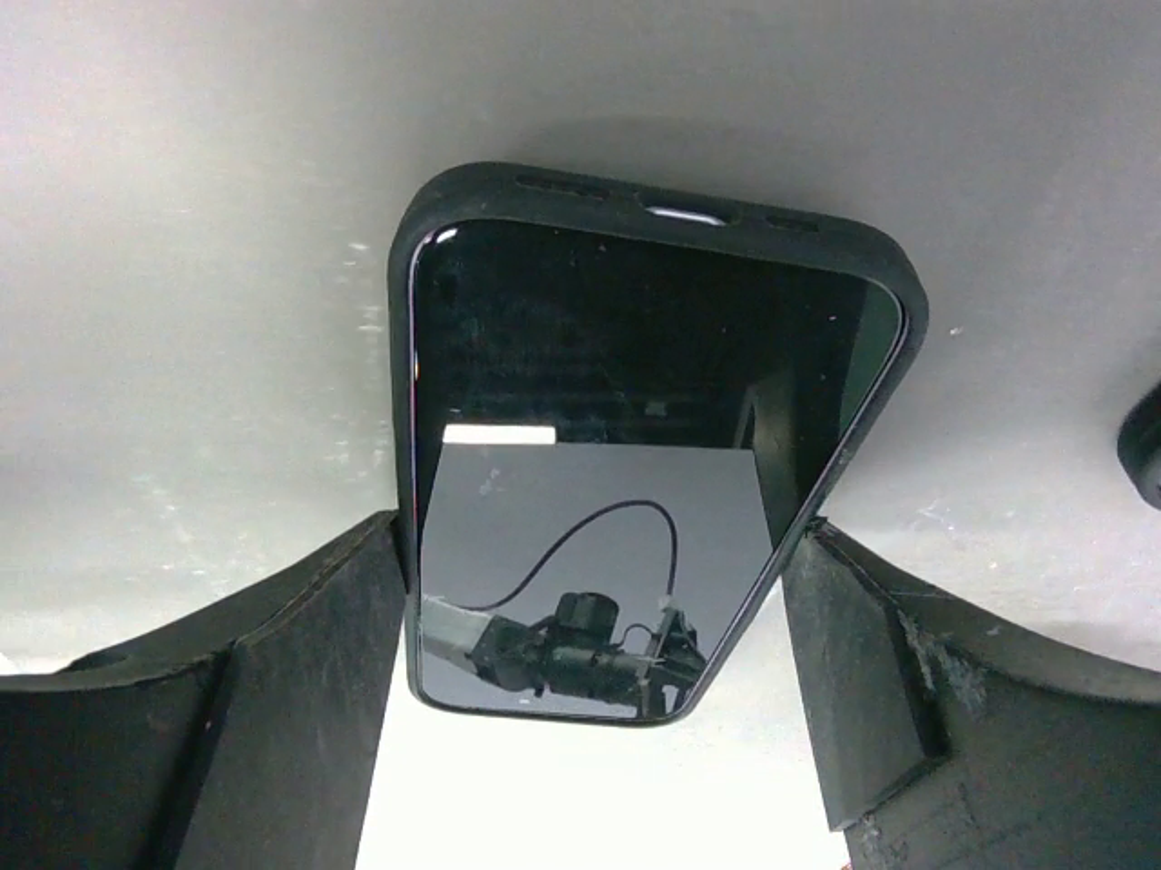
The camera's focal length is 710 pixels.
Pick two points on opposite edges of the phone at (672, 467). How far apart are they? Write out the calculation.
True size ≈ 7.4 cm
Edges: (396, 423), (824, 492)
Apparent size = sqrt((824 - 396)^2 + (492 - 423)^2) = 434 px
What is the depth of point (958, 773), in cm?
7.4
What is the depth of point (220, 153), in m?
0.101
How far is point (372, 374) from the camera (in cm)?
12.8
